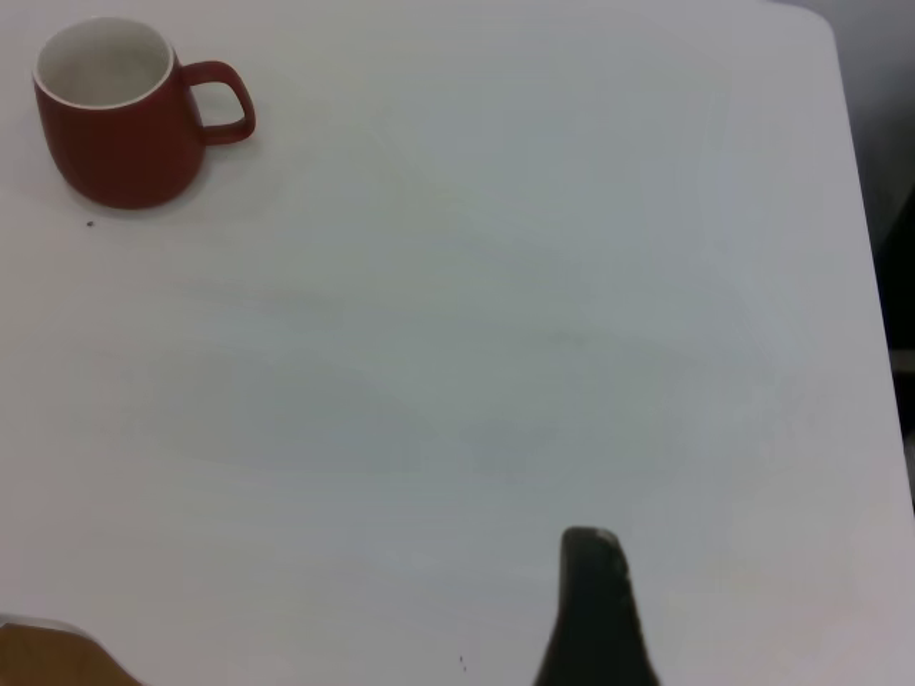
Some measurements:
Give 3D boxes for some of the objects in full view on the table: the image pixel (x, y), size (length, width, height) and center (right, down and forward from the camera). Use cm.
- red mug: [119, 115]; [11.3, 7.5, 9.3]; [-18.9, -13.6, 54.5] cm

